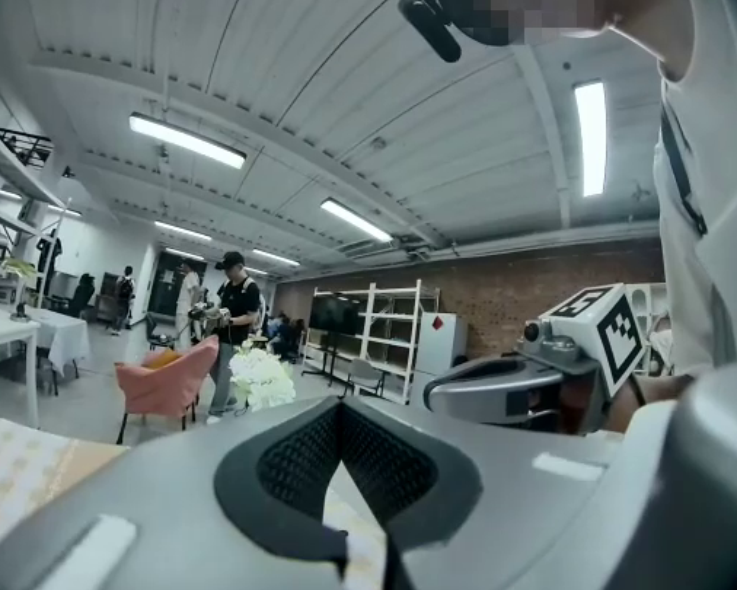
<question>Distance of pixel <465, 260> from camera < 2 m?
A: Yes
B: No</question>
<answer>B</answer>
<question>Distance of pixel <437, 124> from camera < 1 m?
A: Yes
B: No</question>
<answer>B</answer>
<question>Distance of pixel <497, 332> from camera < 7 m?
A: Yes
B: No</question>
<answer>A</answer>
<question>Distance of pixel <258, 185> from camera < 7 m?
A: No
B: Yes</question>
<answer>B</answer>
